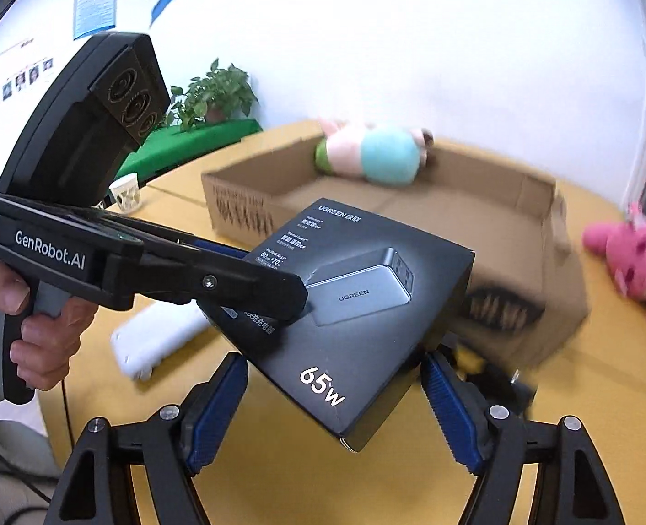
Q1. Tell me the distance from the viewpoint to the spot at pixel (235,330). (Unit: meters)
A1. Roughly 0.111 meters from the viewpoint.

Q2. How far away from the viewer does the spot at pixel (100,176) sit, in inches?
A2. Maybe 4.4 inches.

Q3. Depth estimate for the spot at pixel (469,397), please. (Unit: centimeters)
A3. About 7.2 centimeters from the camera.

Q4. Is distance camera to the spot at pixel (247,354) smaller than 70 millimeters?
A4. no

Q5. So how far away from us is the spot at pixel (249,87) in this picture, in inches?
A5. Depth: 47.4 inches.

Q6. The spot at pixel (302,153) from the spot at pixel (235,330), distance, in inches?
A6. Somewhere around 17.0 inches.

